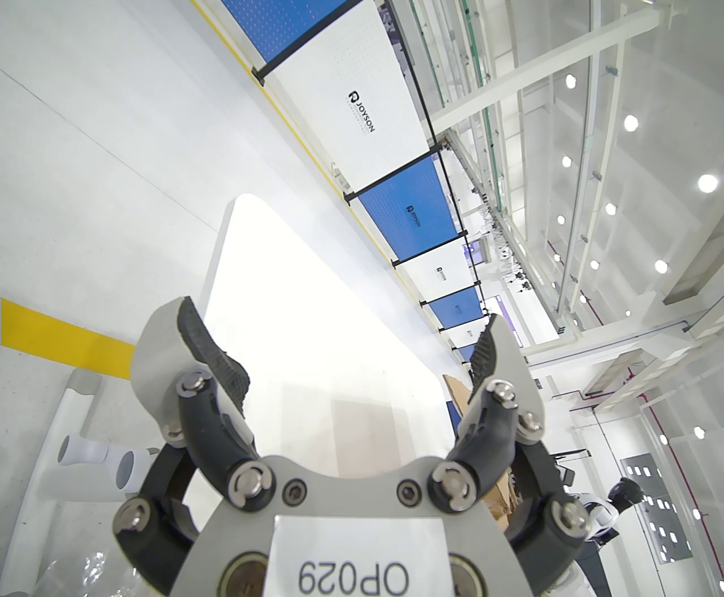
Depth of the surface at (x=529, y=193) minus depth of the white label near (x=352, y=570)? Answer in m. 6.0
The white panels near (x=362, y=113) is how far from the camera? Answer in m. 2.4
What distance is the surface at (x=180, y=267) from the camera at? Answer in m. 1.0
